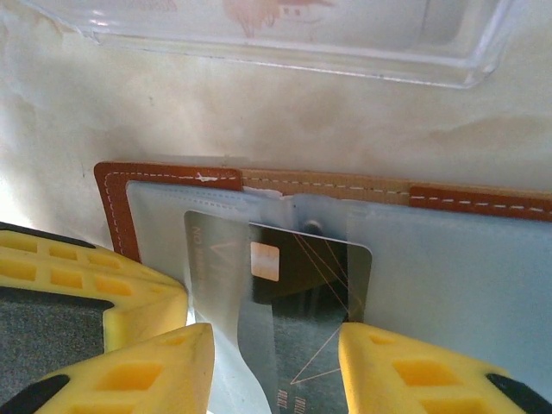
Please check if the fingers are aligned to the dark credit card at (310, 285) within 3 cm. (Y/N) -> Y.
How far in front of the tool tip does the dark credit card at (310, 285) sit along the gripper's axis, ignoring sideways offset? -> 0.8 cm more.
